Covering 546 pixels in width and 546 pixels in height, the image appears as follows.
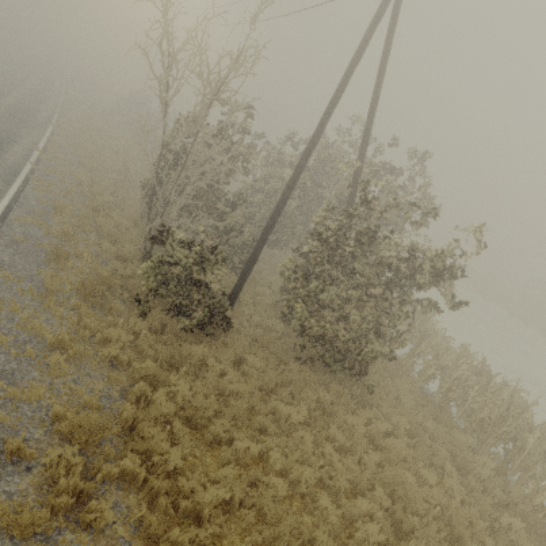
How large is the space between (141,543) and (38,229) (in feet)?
36.4

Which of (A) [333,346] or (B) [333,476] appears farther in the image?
(A) [333,346]

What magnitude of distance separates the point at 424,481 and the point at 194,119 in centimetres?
1376

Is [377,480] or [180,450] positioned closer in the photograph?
[180,450]

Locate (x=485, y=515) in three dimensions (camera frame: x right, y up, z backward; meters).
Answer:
(4.93, -5.62, -9.16)

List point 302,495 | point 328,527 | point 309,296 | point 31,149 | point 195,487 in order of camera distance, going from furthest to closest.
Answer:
1. point 31,149
2. point 309,296
3. point 302,495
4. point 328,527
5. point 195,487

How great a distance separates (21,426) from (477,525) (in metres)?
9.09

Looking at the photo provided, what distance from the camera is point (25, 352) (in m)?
8.44

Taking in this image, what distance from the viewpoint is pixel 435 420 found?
13255 mm

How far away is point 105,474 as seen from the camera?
6.45m

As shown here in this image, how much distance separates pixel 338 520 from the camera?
296 inches

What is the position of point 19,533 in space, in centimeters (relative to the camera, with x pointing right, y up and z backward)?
(-306, -318, -521)

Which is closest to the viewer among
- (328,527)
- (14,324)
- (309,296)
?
(328,527)

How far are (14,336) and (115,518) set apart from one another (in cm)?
455

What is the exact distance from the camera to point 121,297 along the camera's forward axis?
1233 centimetres

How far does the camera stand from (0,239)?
40.9 ft

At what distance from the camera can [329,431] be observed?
982cm

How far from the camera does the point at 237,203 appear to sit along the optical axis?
1798 cm

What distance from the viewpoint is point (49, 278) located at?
11.6 meters

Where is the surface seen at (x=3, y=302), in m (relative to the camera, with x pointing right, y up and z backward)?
(-5.78, -0.71, -9.83)

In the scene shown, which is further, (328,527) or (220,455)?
(220,455)

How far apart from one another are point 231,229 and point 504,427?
11.3 metres
